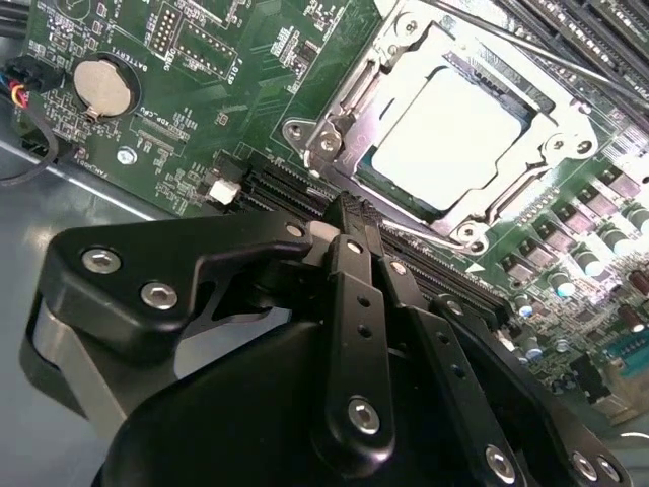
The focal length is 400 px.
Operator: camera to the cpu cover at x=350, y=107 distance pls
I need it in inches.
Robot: 5.5
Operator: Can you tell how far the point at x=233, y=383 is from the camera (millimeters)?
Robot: 66
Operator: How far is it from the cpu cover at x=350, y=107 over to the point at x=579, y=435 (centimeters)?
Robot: 11.4
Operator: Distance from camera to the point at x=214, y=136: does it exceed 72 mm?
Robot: yes
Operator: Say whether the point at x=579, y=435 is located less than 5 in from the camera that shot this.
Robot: yes
